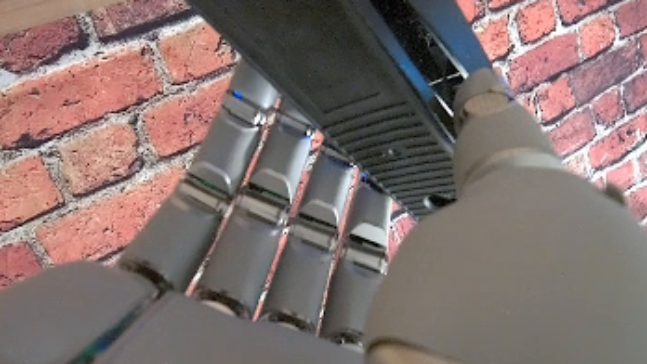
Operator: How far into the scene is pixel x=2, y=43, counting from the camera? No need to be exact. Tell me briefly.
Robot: The picture puts pixel x=2, y=43 at a depth of 46 centimetres.
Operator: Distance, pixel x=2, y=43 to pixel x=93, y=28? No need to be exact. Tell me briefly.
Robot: Going straight from pixel x=2, y=43 to pixel x=93, y=28 covers 9 centimetres.
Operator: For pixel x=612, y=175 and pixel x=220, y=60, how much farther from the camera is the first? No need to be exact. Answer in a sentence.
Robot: Along the optical axis, pixel x=612, y=175 is offset behind pixel x=220, y=60 by 30 centimetres.
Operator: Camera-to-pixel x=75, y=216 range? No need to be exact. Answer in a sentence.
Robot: In this image, the depth of pixel x=75, y=216 is roughly 48 centimetres.
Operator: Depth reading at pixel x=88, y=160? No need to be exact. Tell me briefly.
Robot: Pixel x=88, y=160 lies at roughly 49 centimetres from the camera.
